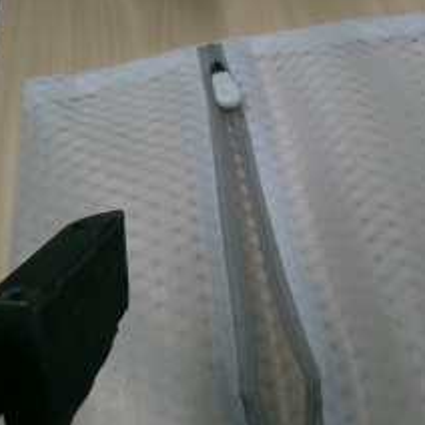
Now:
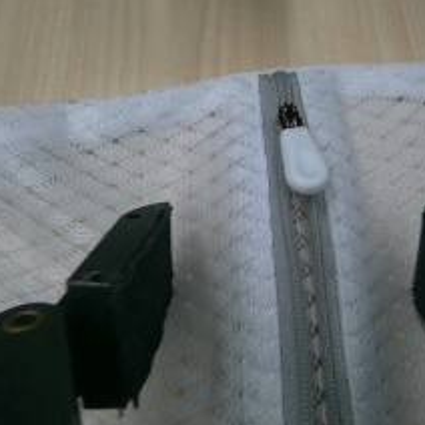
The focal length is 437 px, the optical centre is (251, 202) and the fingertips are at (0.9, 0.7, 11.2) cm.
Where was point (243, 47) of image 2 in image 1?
[186, 32]
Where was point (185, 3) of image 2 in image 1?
[146, 8]
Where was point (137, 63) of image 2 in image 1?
[118, 46]
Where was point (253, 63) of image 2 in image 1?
[194, 41]
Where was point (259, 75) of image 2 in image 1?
[198, 47]
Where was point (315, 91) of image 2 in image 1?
[234, 52]
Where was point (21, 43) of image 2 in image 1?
[38, 41]
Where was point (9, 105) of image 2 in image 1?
[36, 79]
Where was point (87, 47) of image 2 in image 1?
[83, 41]
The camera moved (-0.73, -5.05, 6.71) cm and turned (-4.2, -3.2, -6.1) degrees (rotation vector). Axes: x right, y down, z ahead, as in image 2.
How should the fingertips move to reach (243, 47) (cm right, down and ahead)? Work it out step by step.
In image 1: (186, 32)
Lens distortion: small
With the camera's turn undone = (186, 32) rotated by (4.2, 3.2, 6.1) degrees = (230, -10)
Shift in y = -10 - 47 = -57 px
Pixels from centre = -10 - 202 = -212 px
Depth = (focal length · move down - pixels from centre · move ahead) / shift = (437 · (-5.05) - (-212) · 6.71) / (-57) = (-2206.85 - (-1422.52)) / (-57) = -784.33 / (-57) = 13.8 cm
Right of the camera = (x - centre x) · depth / focal length = (243 - 251) · 13.8 / 437 = -0.3 cm
Down from the camera = (y - centre y) · depth / focal length = (47 - 202) · 13.8 / 437 = -4.9 cm
From the fingertips = (right, down, depth) - fingertips = (-0.3, -4.9, 13.8) - (0.9, 0.7, 11.2) = (-1.2, -5.6, 2.6) cm
If I closed now, would that point be between the fingertips? no
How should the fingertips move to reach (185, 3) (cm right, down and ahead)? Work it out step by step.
In image 1: (146, 8)
Lens distortion: small
With the camera's turn undone = (146, 8) rotated by (4.2, 3.2, 6.1) degrees = (191, -39)
Shift in y = -39 - 3 = -42 px
Pixels from centre = -39 - 202 = -241 px
Depth = (focal length · move down - pixels from centre · move ahead) / shift = (437 · (-5.05) - (-241) · 6.71) / (-42) = (-2206.85 - (-1617.11)) / (-42) = -589.74 / (-42) = 14.0 cm
Right of the camera = (x - centre x) · depth / focal length = (185 - 251) · 14.0 / 437 = -2.1 cm
Down from the camera = (y - centre y) · depth / focal length = (3 - 202) · 14.0 / 437 = -6.4 cm
From the fingertips = (right, down, depth) - fingertips = (-2.1, -6.4, 14.0) - (0.9, 0.7, 11.2) = (-3.0, -7.1, 2.8) cm
If I closed now, would that point be between the fingertips? no
